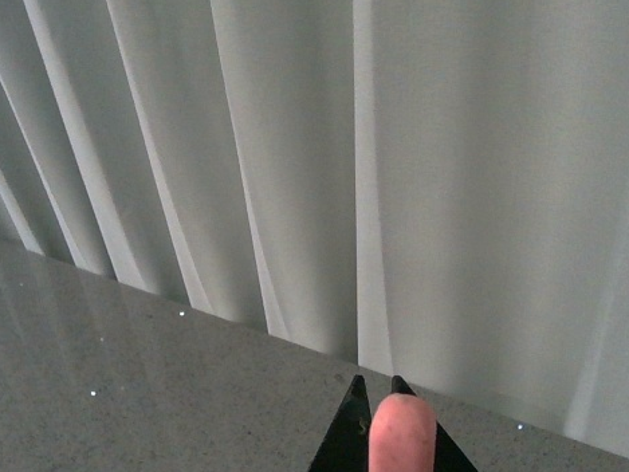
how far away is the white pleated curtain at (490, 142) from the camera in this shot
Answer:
0.399 metres
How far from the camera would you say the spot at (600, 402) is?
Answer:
0.401 metres
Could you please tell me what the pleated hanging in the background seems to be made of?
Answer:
It seems to be made of fabric.
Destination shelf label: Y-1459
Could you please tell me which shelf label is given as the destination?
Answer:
Y-1459
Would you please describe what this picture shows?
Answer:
A pale pleated curtain hangs behind a grey speckled surface, with a pink rounded object and the black pointed tips of what looks like a gripper at the bottom edge.
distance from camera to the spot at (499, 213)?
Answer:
0.430 metres
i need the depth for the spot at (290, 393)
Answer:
0.516 metres
